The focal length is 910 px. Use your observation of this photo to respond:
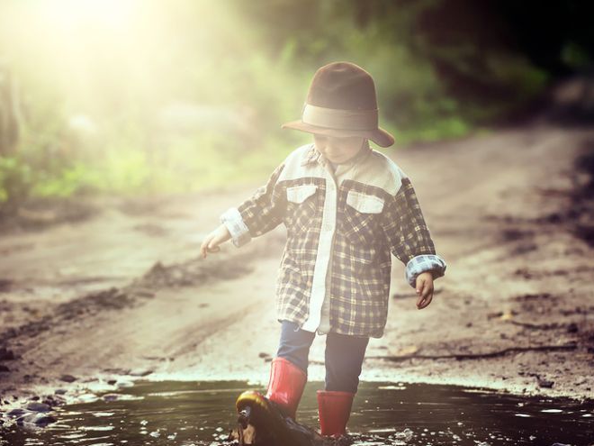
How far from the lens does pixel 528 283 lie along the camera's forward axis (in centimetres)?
706

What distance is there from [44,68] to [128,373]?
10.6m

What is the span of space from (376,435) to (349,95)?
146 centimetres

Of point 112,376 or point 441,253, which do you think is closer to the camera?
point 112,376

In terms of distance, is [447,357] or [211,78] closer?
[447,357]

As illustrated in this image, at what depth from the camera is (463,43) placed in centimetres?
2833

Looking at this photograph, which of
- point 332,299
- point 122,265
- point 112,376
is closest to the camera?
point 332,299

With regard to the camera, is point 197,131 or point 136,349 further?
point 197,131

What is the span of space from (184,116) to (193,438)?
12443mm

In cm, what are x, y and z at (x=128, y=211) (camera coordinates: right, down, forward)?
(-200, -14, 1072)

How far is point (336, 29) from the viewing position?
22962 mm

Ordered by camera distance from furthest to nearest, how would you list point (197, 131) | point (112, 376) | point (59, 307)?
point (197, 131), point (59, 307), point (112, 376)

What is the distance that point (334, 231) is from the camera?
3.78 metres

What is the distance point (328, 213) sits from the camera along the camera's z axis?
12.5 ft

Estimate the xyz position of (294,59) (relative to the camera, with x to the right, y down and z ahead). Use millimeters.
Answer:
(-53, -3757, 20956)

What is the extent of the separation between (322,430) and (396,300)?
8.99ft

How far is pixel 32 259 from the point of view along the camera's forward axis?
7.99 metres

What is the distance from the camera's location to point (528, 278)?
7214 mm

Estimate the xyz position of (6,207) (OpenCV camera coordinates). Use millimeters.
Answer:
(-3322, -175, 10335)

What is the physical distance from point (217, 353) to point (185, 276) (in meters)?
1.87

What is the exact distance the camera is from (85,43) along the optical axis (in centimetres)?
1592

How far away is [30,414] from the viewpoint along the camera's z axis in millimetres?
4203

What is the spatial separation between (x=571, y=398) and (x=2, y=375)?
2924 millimetres
